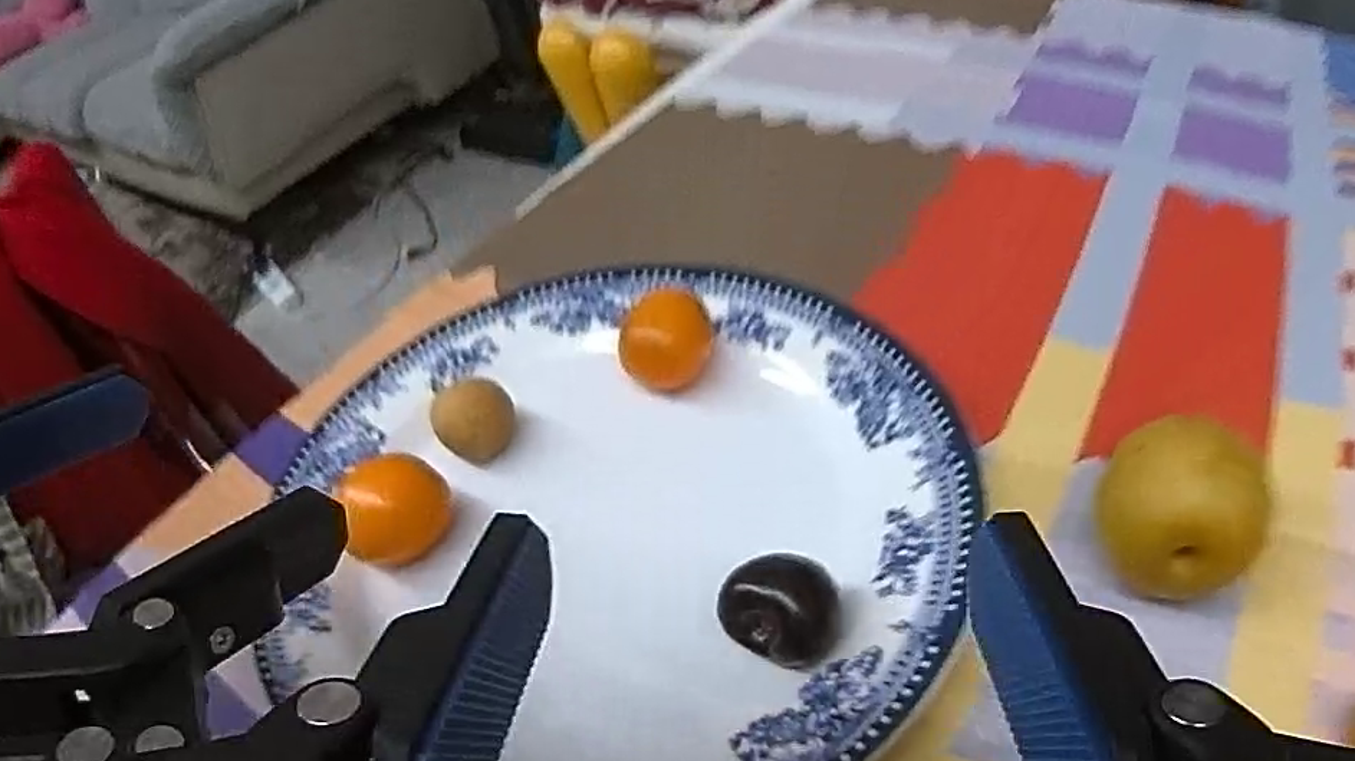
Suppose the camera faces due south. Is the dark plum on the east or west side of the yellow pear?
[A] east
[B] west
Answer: A
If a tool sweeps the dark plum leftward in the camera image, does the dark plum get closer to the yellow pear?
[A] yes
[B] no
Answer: B
